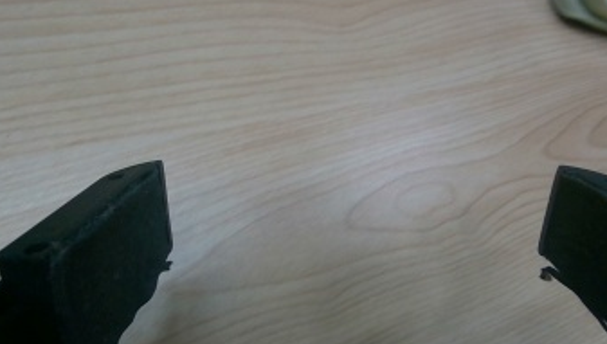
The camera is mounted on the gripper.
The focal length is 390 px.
From the viewpoint of this photo, the point at <35, 200> is 117 mm away.
From the viewpoint of this photo, the point at <236, 18> is 177 mm away.
From the viewpoint of this photo, the point at <81, 247> is 62 mm away.
From the viewpoint of this photo, the point at <485, 287> is 125 mm away.
From the viewpoint of this photo, the point at <274, 220> is 126 mm away.
From the viewpoint of this photo, the point at <494, 253> is 132 mm away.
